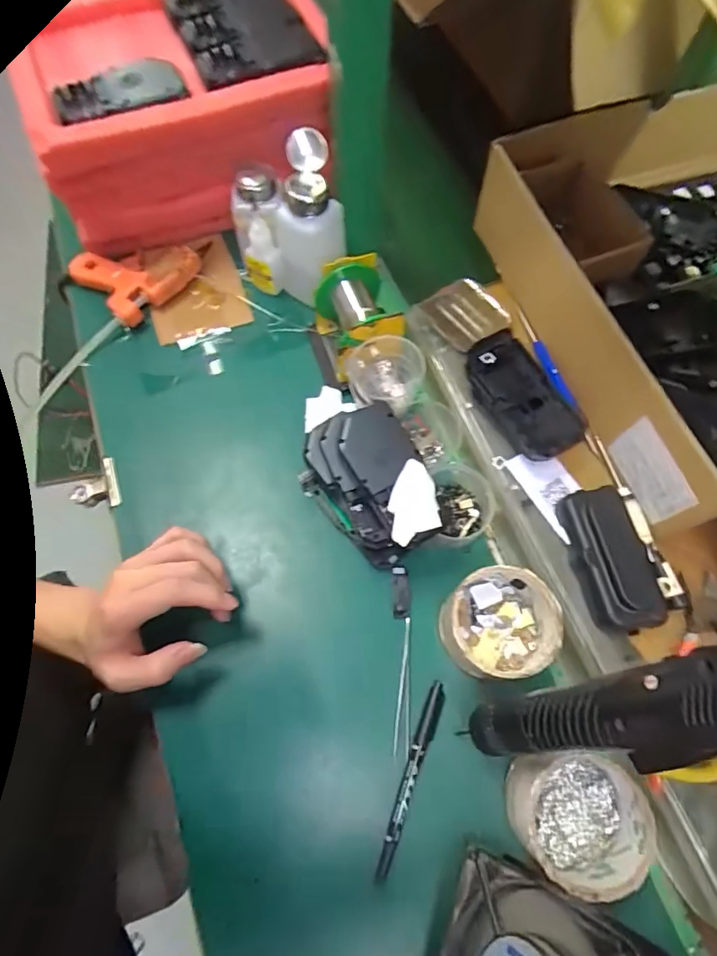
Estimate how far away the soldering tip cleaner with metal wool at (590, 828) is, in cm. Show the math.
Opposite edges: (507, 819), (655, 819)
Real size across the line of sight ≈ 10.2 cm
Apparent size = 655 - 507 = 148 px
Focal length ≈ 500 px
Depth = focal length × real size / apparent size = 500 × 10.2 / 148 = 34.5 cm
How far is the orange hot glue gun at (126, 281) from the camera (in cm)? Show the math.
Opposite edges: (66, 273), (201, 265)
Real size across the line of sight ≈ 14.9 cm
Apparent size = √((201 - 66)² + (273 - 265)²) = 135 px
Depth = focal length × real size / apparent size = 500 × 14.9 / 135 = 55.2 cm
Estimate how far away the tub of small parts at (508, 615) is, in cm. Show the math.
Opposite edges: (438, 622), (563, 622)
Real size across the line of sight ≈ 9.9 cm
Apparent size = 563 - 438 = 125 px
Depth = focal length × real size / apparent size = 500 × 9.9 / 125 = 39.6 cm
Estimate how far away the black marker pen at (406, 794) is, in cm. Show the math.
Opposite edges: (441, 682), (375, 882)
Real size across the line of sight ≈ 16.0 cm
Apparent size = √((441 - 375)² + (882 - 682)²) = 211 px
Depth = focal length × real size / apparent size = 500 × 16.0 / 211 = 37.9 cm
